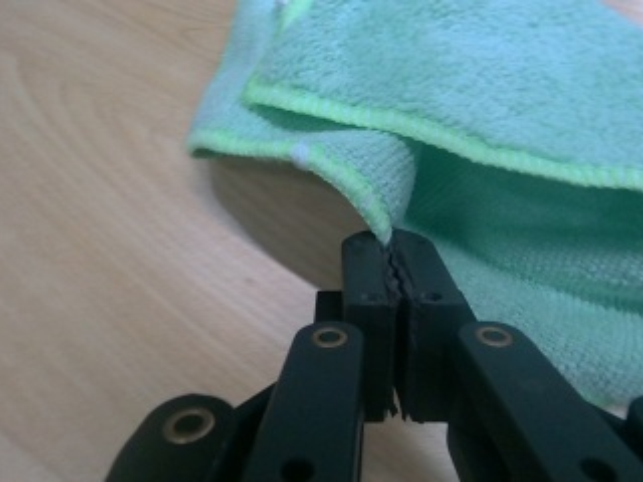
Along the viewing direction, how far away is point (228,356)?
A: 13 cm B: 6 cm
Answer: A
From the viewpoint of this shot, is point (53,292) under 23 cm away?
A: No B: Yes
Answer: B
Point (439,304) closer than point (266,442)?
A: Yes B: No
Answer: B
